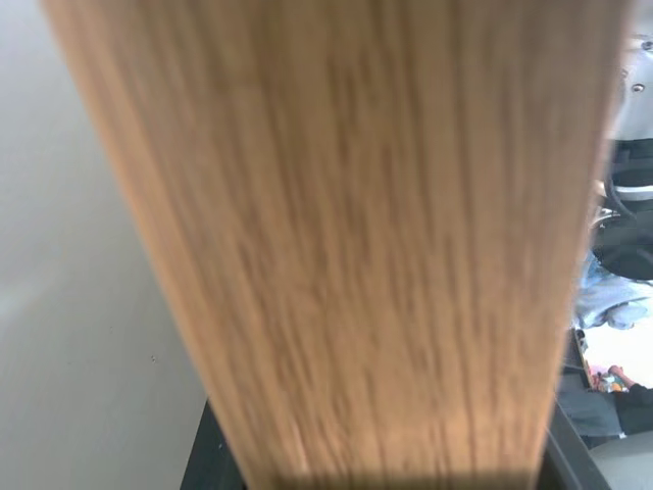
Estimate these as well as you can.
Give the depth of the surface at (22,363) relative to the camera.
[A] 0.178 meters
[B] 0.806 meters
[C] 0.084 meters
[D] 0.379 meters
C
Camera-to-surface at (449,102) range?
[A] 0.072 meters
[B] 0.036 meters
B
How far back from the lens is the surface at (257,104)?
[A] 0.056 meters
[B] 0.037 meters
B
